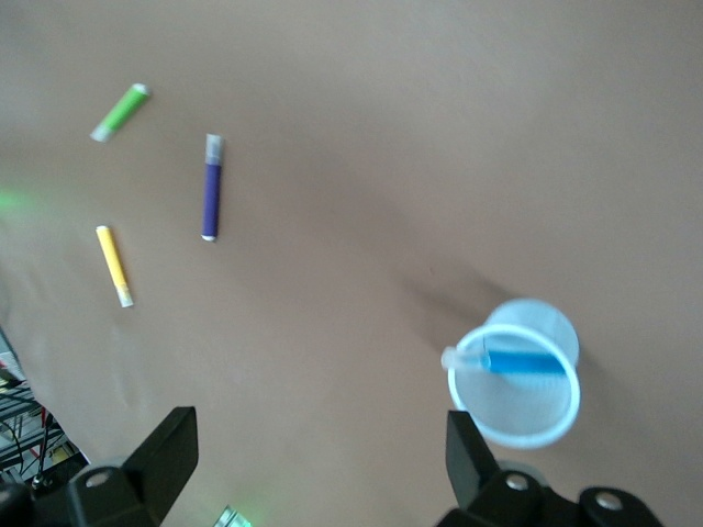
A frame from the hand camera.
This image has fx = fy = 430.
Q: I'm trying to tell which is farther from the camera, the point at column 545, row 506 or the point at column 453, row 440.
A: The point at column 453, row 440
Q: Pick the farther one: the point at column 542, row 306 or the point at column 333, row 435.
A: The point at column 333, row 435
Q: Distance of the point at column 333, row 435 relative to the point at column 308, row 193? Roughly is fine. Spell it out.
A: Twenty-nine centimetres
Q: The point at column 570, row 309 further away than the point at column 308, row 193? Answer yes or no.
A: No
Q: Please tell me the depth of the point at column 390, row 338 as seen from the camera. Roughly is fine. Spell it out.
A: Forty-five centimetres
